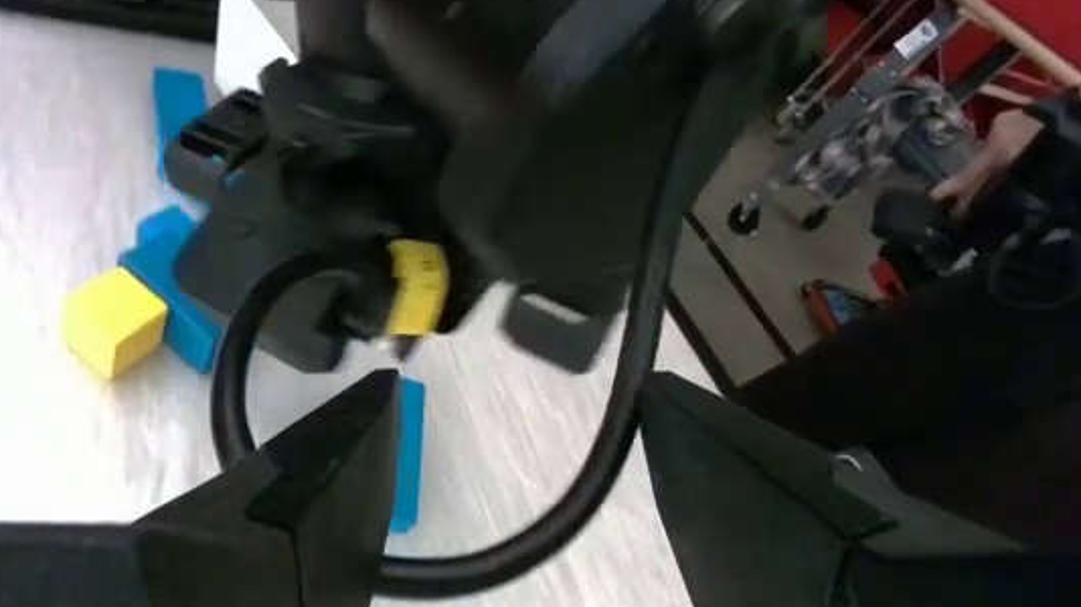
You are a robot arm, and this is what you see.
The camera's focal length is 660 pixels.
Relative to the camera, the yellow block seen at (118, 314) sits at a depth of 0.28 m.
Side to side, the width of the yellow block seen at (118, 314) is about 0.04 m.
